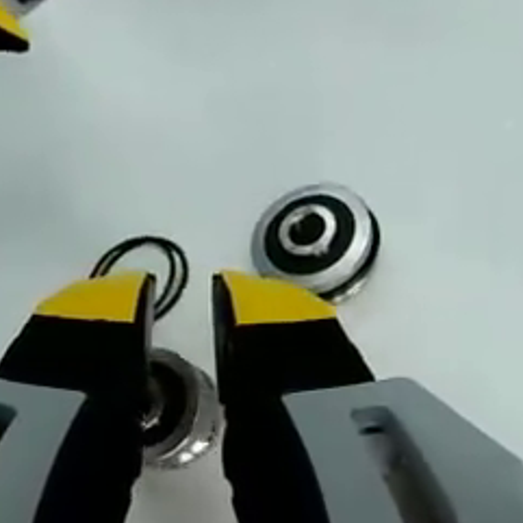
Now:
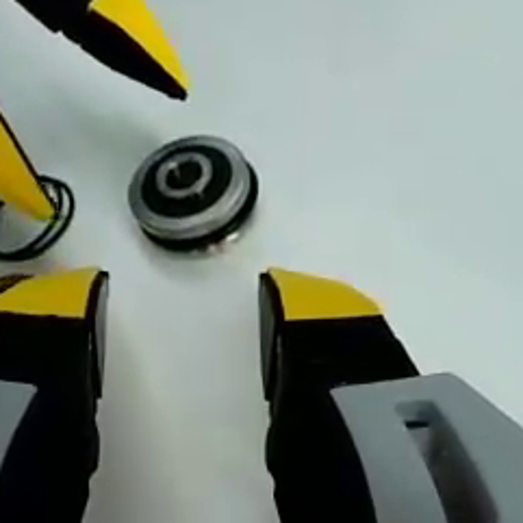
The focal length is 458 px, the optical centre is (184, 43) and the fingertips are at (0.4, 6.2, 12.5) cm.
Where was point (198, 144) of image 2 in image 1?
[316, 194]
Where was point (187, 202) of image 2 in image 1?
[314, 259]
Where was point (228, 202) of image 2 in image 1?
[354, 255]
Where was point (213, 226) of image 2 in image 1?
[340, 280]
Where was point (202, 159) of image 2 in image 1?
[324, 212]
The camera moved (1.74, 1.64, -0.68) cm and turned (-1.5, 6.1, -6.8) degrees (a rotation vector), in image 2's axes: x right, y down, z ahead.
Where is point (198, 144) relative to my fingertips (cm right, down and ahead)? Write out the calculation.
Same point in image 1: (316, 194)
Lens distortion: too large to triangulate
Estimated depth ≈ 16.1 cm
Right of the camera = (x - centre x) × depth / focal length = (198 - 184) × 16.1 / 458 = 0.5 cm
Down from the camera = (y - centre y) × depth / focal length = (144 - 43) × 16.1 / 458 = 3.6 cm
From the fingertips = (right, down, depth) - fingertips = (0.5, 3.6, 16.1) - (0.4, 6.2, 12.5) = (0.1, -2.6, 3.6) cm
If I closed now, would that point be between the fingertips? no
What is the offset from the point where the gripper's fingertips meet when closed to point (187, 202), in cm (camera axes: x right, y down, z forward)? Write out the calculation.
Same point in image 1: (314, 259)
Lens distortion: too large to triangulate
Estimated depth ≈ 13.9 cm
Right of the camera ≈ 0.1 cm
Down from the camera ≈ 5.0 cm
From the fingertips = (right, down, depth) - fingertips = (0.1, 5.0, 13.9) - (0.4, 6.2, 12.5) = (-0.3, -1.2, 1.4) cm
If I closed now, would that point be between the fingertips? maybe
